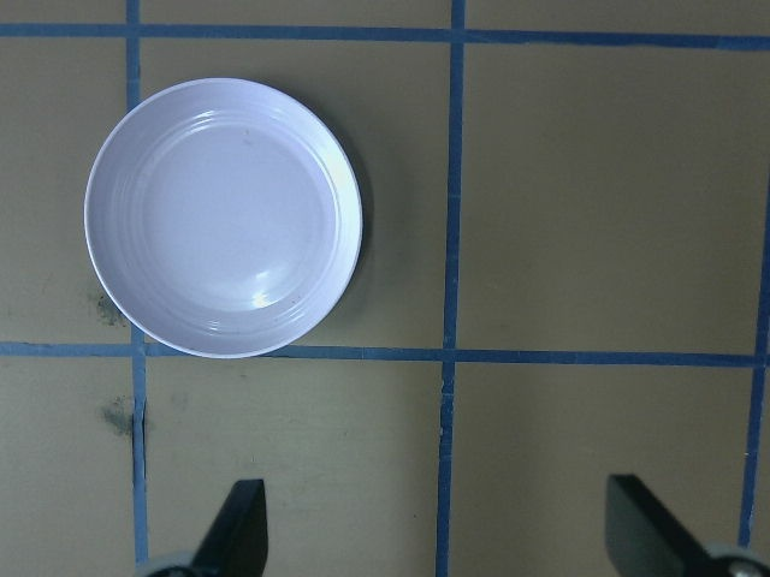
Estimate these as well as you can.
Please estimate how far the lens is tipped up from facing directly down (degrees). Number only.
5

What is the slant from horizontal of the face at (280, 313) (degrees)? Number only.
28

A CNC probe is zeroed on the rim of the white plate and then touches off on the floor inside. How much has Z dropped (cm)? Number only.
2.4

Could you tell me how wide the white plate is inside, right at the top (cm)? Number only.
18.9

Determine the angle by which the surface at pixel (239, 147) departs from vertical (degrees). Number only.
86

